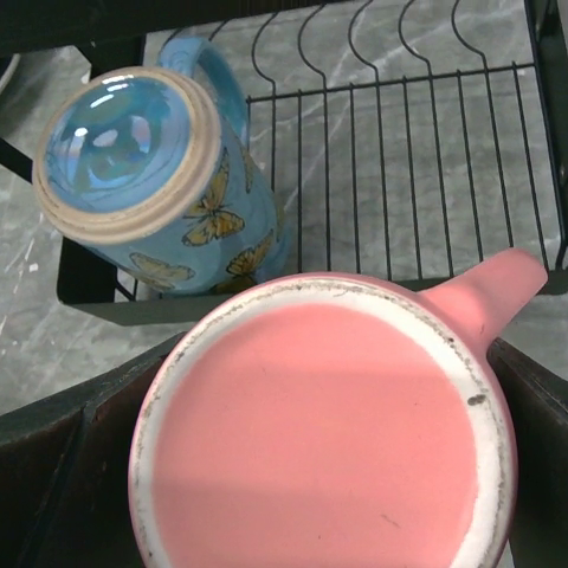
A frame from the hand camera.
Q1. Moving a pointer rightward across the image, is the pink mug near (323, 454) reached after the blue mug near (149, 182)?
A1. yes

Q2. Would a rightward swipe starting at the blue mug near (149, 182), as seen by the camera, head toward the pink mug near (323, 454)?
A2. yes

Q3. If this were one lens of a stereo pair, which would show the larger disparity between left and right images: the pink mug near (323, 454) or the blue mug near (149, 182)?
A3. the pink mug

Q4. Using the usual image convention with the origin at the top-left corner, which has a smaller row index: the blue mug near (149, 182) or the pink mug near (323, 454)?
A4. the blue mug

